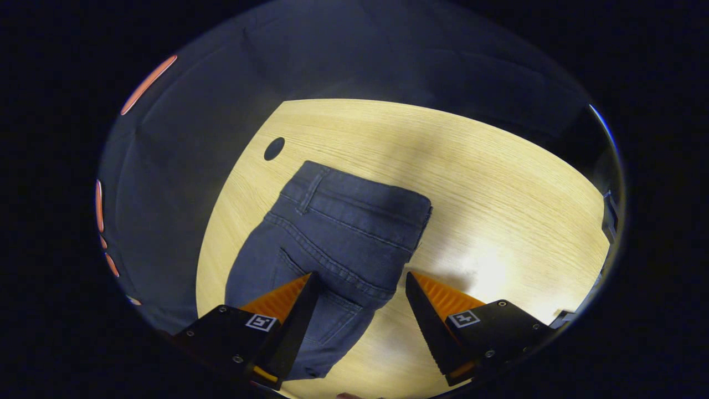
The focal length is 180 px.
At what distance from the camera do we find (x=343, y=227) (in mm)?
174

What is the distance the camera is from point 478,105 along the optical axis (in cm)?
45.2

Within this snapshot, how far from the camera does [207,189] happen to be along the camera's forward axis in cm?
32.3

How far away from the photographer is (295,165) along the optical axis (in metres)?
0.252

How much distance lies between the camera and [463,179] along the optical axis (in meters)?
0.151

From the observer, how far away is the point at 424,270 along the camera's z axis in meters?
0.143

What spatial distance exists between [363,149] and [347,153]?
0.069 feet

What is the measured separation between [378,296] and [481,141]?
0.211m

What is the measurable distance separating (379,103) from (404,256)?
0.242 meters

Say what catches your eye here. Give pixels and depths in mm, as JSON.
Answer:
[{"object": "waistband", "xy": [359, 192], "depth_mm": 183}, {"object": "light wooden table", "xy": [498, 183], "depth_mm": 134}, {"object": "dark blue jeans", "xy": [338, 233], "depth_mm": 173}]

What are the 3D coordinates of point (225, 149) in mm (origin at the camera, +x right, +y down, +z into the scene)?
(-305, -146, 316)

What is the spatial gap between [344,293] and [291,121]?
0.351 meters

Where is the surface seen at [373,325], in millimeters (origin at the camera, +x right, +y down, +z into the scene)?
(18, 137, 139)

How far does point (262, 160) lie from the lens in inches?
11.85

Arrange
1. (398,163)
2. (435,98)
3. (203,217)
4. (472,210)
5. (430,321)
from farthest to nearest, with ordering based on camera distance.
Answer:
1. (435,98)
2. (203,217)
3. (398,163)
4. (472,210)
5. (430,321)

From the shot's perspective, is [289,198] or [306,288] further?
[289,198]

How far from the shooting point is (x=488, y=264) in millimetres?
118
